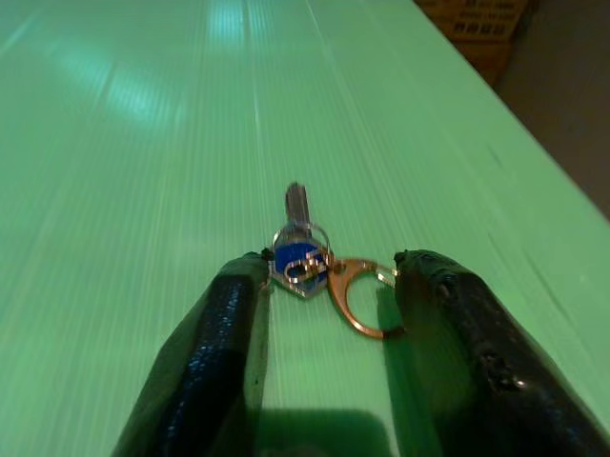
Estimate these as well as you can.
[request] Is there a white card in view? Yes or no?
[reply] No
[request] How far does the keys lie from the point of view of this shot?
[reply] The z-distance from the camera to the keys is 0.123 m.
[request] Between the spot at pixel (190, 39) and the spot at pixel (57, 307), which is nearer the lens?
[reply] Between the spot at pixel (57, 307) and the spot at pixel (190, 39), the one closer to the camera is the spot at pixel (57, 307).
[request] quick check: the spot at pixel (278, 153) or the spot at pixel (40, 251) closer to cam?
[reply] Weighing the spot at pixel (278, 153) against the spot at pixel (40, 251) for camera distance, the nearer is the spot at pixel (40, 251).
